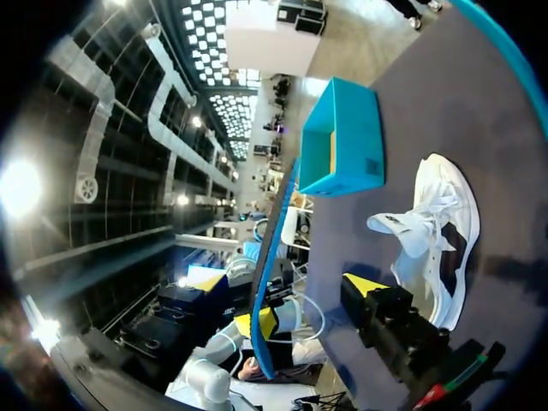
Depth estimate for the point at (x=396, y=272), please.
Approx. 0.7 ft.
Going by depth from the camera, is the point at (x=253, y=98) the nearer one relative to the point at (x=366, y=271)? Answer yes or no.
No.
What's the z-distance of the point at (x=163, y=308) from the camera?
Approx. 0.2 ft.
Next, the distance between the point at (x=203, y=223) and the point at (x=181, y=98).
Approx. 17.1 ft.
What is the distance between the camera and the point at (x=181, y=98)?
Approx. 15.8 ft.
Tell me the distance from the camera to the point at (x=307, y=60).
Approx. 12.7 ft.
